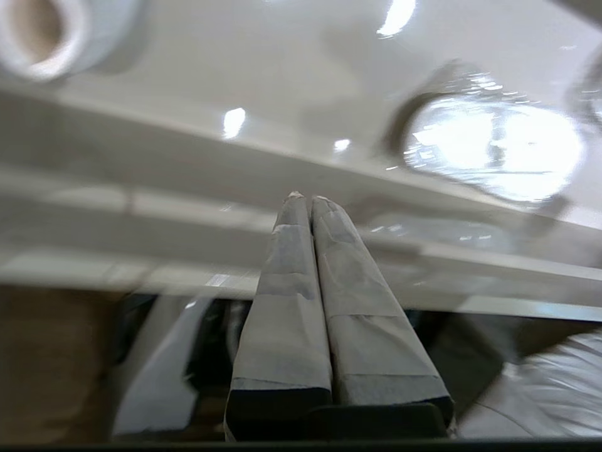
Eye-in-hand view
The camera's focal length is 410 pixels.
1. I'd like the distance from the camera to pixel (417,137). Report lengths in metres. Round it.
0.47
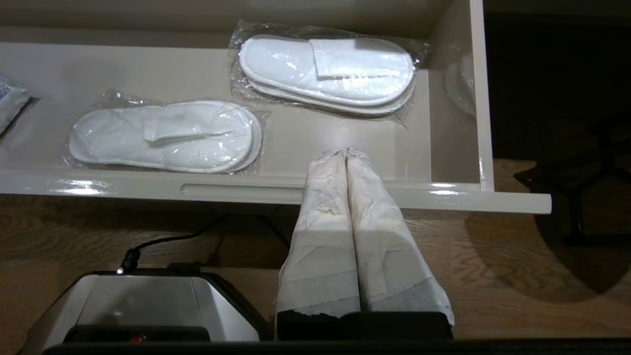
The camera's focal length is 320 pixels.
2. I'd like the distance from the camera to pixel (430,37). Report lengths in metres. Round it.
0.51
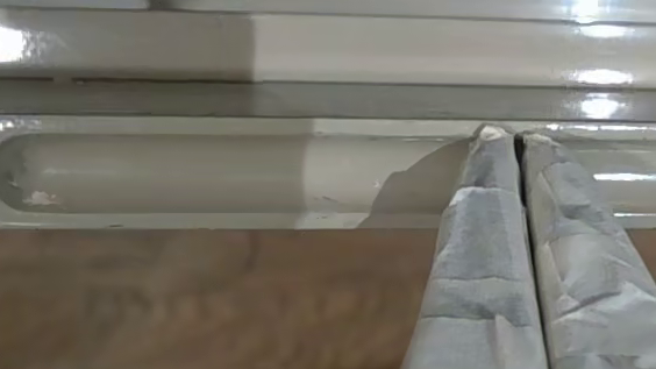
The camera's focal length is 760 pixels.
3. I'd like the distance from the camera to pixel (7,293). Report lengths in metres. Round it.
0.78
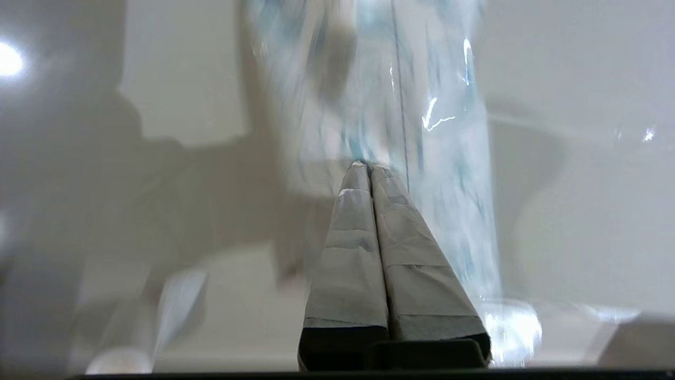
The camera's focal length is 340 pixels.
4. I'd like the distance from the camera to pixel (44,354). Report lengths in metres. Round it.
0.38
